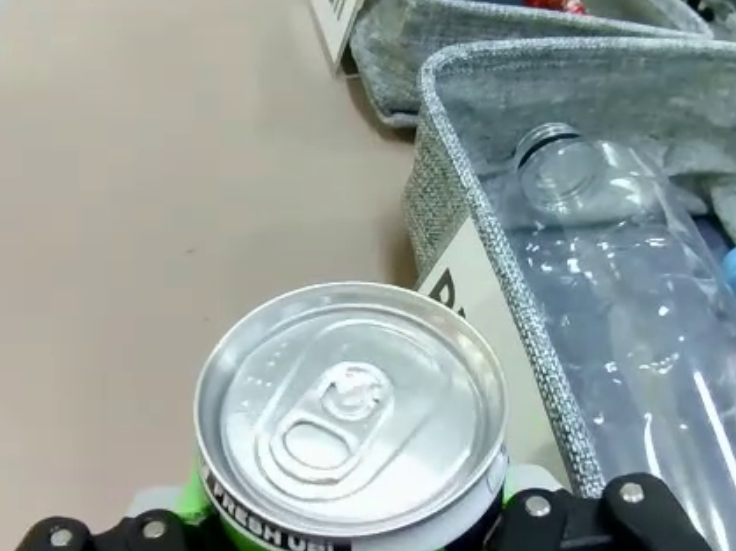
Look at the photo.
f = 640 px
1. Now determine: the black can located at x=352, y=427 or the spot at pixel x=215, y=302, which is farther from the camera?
the spot at pixel x=215, y=302
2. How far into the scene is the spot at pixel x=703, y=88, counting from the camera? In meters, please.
0.306 meters
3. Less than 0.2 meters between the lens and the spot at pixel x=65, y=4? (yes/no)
no
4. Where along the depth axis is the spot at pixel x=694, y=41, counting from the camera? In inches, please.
11.1 inches
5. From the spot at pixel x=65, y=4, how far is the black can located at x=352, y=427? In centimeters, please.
52.5 centimeters
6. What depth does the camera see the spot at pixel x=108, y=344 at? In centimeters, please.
25.9 centimeters
